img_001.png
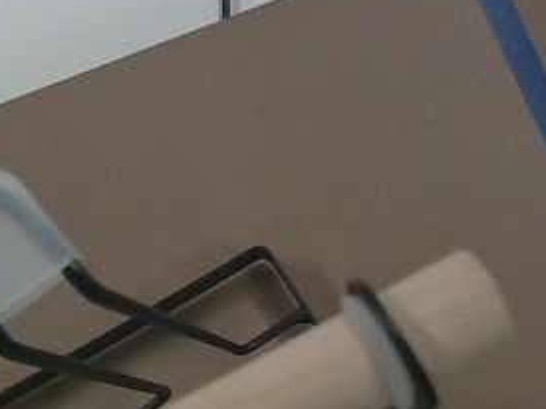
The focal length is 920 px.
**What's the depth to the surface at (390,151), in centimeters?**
31.8

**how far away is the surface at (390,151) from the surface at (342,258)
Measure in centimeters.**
4.1

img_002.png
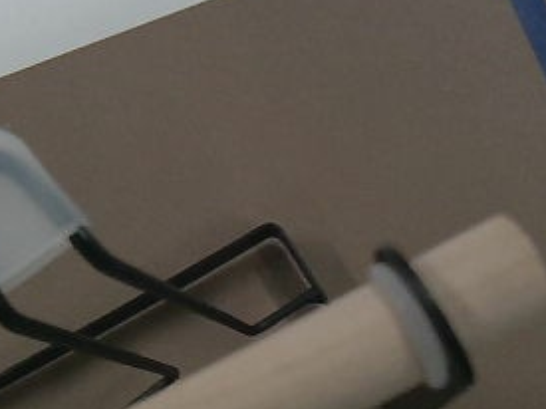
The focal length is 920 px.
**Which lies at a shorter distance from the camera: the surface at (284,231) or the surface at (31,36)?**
surface at (284,231)

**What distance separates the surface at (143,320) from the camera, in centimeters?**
29.7

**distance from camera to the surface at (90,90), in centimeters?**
32.5

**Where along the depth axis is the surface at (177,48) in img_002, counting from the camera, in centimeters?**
32.6

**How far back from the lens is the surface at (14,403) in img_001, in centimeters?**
30.1

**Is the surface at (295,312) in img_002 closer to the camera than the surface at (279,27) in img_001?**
Yes

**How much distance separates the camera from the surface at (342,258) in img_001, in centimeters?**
30.8

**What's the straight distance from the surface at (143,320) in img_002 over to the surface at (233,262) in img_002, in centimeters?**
3.5

